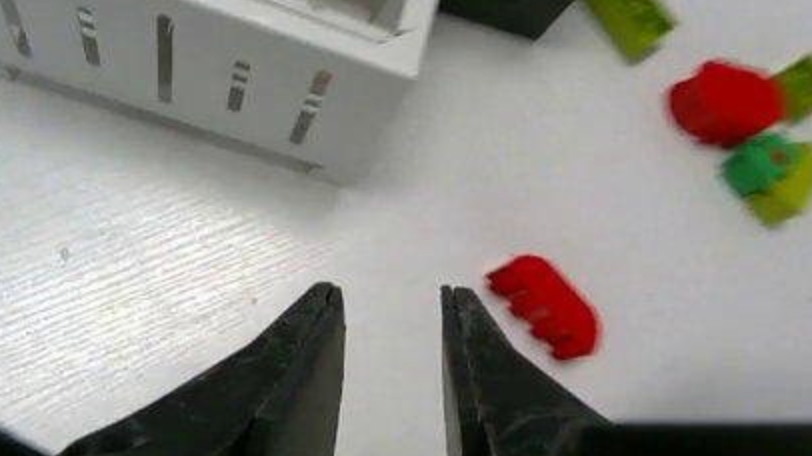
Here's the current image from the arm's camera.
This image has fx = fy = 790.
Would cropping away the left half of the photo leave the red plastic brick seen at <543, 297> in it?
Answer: Yes
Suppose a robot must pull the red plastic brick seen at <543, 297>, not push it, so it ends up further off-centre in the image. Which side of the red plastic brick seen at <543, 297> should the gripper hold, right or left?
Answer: Right
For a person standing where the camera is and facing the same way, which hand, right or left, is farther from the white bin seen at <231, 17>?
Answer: Right
